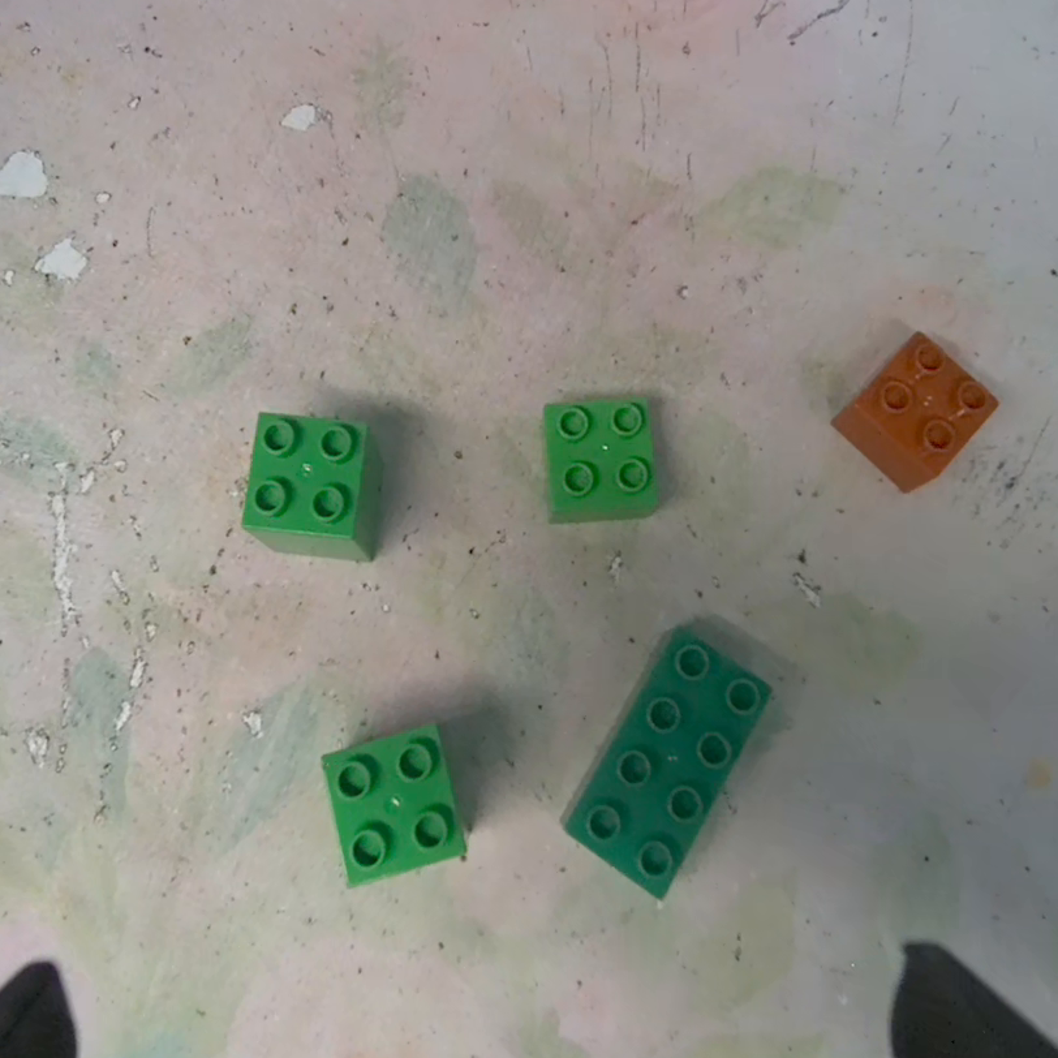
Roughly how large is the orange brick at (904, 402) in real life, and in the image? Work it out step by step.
True size ≈ 3.2 cm
Edge pixels: (875, 375), (958, 453)
Size in the image = √((958 − 875)² + (453 − 375)²) = 114 px
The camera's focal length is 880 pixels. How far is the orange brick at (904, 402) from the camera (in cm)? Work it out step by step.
Distance from the camera = focal length × true size ÷ size in the image = 880 × 3.2 ÷ 114 = 24.7 cm
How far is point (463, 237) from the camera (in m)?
0.30
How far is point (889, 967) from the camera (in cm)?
24.9
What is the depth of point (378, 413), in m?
0.29
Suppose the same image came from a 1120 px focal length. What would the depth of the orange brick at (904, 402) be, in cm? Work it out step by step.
Distance from the camera = focal length × true size ÷ size in the image = 1120 × 3.2 ÷ 114 = 31.4 cm
